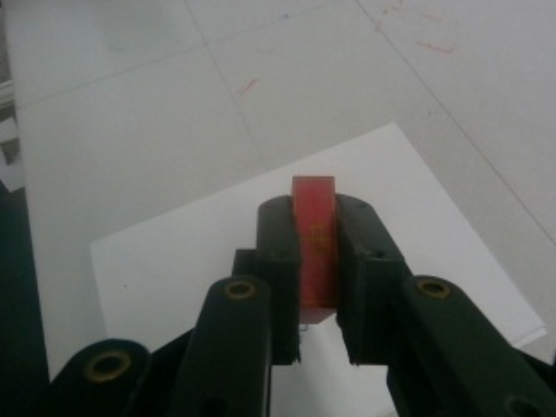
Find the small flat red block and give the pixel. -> 314,234
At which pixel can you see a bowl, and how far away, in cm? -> I can't spot any bowl.
